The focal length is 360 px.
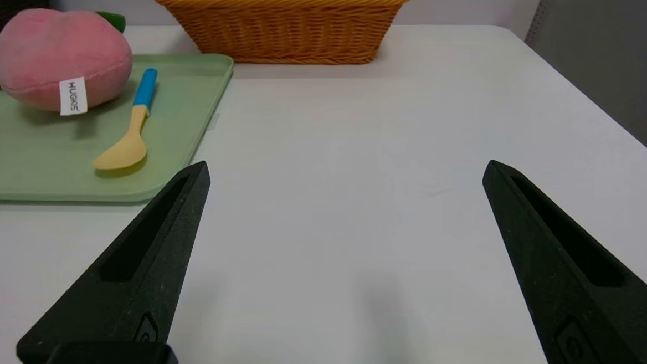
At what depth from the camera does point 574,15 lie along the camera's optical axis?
0.686 metres

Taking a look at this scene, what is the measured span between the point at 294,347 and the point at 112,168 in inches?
8.19

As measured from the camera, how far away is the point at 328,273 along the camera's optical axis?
0.717 feet

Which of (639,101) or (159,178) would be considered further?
(639,101)

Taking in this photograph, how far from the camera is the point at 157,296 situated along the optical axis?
7.8cm

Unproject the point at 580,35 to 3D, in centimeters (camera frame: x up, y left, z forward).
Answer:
(28.3, -49.4, 70.3)

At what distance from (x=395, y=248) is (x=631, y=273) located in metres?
0.161

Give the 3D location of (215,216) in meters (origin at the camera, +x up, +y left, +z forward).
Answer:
(-0.025, 0.078, 0.255)

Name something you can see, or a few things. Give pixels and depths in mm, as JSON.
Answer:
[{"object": "green tray", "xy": [22, 169], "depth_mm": 292}, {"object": "orange-tan basket", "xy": [284, 27], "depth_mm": 419}]

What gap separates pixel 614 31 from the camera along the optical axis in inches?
27.34

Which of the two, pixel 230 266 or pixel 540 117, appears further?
pixel 540 117

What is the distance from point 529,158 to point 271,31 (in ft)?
1.009

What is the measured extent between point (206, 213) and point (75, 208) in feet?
0.326

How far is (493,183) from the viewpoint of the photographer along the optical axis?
11.3cm

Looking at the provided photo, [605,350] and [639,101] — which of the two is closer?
[605,350]

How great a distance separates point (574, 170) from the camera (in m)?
0.298

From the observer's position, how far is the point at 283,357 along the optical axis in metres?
0.179

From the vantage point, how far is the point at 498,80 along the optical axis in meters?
0.429
